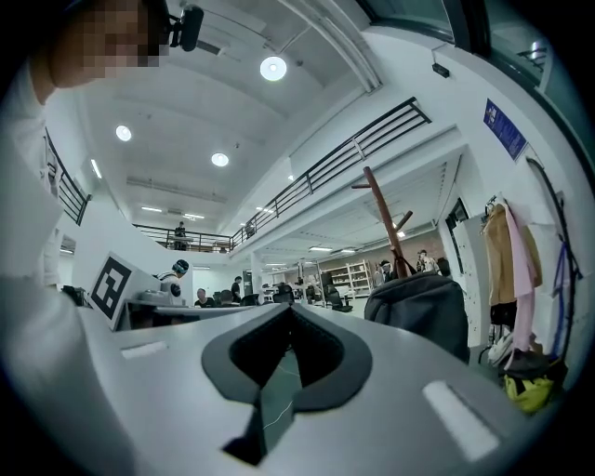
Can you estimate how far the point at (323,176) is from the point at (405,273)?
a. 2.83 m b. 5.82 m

a

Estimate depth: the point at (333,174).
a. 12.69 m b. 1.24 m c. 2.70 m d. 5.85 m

c

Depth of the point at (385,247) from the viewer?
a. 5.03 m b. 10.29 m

a

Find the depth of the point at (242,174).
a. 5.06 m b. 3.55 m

a

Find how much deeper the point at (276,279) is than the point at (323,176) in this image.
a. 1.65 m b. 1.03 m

a

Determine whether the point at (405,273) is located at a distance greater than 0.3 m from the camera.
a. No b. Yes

b

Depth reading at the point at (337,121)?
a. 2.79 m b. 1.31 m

a

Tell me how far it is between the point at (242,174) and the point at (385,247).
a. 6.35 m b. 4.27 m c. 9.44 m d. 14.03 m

a

